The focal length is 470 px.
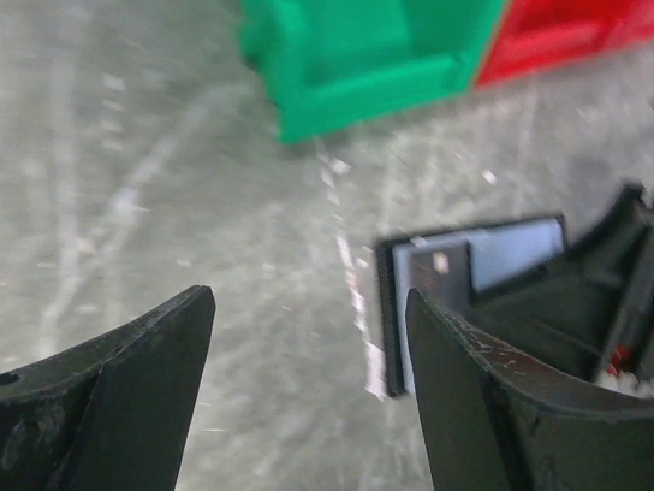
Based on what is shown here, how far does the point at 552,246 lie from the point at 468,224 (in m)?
0.075

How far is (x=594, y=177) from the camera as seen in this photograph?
361 millimetres

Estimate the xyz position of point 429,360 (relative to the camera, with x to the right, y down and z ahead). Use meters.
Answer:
(0.028, 0.031, 0.129)

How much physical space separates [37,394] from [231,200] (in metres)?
0.201

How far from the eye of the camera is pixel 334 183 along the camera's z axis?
0.283 metres

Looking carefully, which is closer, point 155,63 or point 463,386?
point 463,386

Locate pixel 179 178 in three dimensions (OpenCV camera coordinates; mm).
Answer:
(-78, -35, 250)

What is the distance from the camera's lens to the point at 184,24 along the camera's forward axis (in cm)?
24.4

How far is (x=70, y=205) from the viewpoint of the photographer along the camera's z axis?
232 mm

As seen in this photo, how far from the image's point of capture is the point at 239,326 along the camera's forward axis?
269 mm

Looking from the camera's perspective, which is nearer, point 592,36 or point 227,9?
point 227,9

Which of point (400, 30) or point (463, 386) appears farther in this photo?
point (400, 30)

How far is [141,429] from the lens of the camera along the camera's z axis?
0.330ft

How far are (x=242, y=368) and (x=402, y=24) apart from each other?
9.01 inches

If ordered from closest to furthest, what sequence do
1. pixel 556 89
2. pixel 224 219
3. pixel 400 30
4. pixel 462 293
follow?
pixel 224 219
pixel 400 30
pixel 462 293
pixel 556 89

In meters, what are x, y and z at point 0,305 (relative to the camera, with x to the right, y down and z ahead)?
(-0.157, 0.029, 0.224)

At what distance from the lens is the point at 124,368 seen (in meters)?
0.092

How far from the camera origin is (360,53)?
0.922 ft

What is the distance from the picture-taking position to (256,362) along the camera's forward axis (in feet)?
0.899

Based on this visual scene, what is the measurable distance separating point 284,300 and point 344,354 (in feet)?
0.176

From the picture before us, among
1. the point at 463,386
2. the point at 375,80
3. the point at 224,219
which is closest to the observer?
the point at 463,386

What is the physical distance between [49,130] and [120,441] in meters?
0.189

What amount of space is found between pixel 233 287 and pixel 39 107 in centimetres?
13.1
